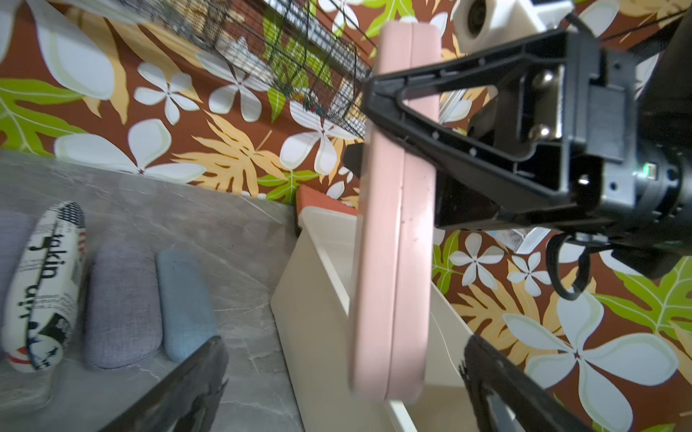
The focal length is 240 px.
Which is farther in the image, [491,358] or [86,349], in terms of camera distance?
[86,349]

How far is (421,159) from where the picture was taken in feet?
0.341

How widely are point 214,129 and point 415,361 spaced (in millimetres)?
575

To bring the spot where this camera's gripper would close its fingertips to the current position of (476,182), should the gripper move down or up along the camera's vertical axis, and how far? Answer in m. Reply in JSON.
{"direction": "up", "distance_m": 0.062}

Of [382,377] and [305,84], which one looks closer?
[382,377]

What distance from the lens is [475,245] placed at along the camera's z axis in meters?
0.715

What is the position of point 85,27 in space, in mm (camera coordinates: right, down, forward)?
(-379, -256, 354)

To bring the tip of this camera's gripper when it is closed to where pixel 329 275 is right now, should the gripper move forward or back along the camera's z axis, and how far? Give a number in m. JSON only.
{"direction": "forward", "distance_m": 0.182}

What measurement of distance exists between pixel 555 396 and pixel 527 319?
0.156 m

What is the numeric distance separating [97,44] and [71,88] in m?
0.081

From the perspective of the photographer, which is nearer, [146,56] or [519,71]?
[519,71]

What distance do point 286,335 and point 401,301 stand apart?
0.317m

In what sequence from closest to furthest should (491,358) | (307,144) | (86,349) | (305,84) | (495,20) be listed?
1. (491,358)
2. (495,20)
3. (86,349)
4. (305,84)
5. (307,144)

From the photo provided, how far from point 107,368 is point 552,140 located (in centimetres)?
38.2

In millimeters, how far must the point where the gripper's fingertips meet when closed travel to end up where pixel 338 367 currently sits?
194

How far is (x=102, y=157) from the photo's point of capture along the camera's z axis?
45.8 cm

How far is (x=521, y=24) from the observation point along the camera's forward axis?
0.439 feet

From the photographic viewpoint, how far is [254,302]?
15.97 inches

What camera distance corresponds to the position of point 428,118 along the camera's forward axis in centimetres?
9.8

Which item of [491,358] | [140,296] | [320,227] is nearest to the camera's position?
[491,358]

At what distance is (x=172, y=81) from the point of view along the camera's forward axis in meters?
0.441

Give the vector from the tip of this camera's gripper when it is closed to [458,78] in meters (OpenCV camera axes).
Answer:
(0.048, -0.103, 0.006)

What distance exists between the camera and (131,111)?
1.435 ft

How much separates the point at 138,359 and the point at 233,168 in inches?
16.96

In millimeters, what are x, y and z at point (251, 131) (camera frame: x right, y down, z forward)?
(-218, -179, 566)

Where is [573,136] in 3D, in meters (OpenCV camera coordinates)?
(0.082, -0.026, 0.087)

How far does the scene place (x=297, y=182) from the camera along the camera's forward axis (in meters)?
0.727
